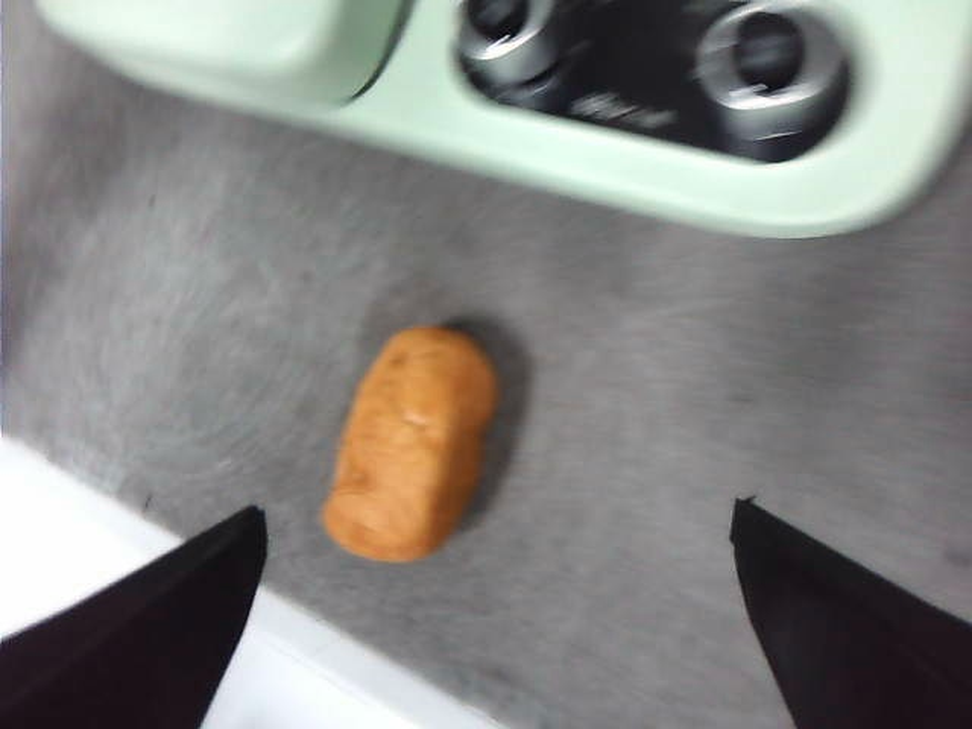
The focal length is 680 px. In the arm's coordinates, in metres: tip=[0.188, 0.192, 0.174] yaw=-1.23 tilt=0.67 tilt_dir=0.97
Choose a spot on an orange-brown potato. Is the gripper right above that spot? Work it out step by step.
Orange-brown potato: at (410, 454)
Spot straight below the gripper: (666, 499)
Offset right in the image ≈ -0.081 m
Offset up in the image ≈ 0.015 m
Image right, in the arm's axes = (cos(yaw), sin(yaw)) = (cos(-1.23), sin(-1.23)) = (0.334, -0.942)
Image up, in the arm's axes = (-sin(yaw), cos(yaw)) = (0.942, 0.334)
Move = offset right × image right + offset up × image up = -0.081 × (0.334, -0.942) + 0.015 × (0.942, 0.334) = (-0.013, 0.081) m
Goal = tip + move = (0.188, 0.192) + (-0.013, 0.081) = (0.175, 0.273) m
Length of the move = √((-0.013)² + 0.081²) = 0.082 m
Lined up (within 0.02 m)? 0.082 ≥ 0.02, so no
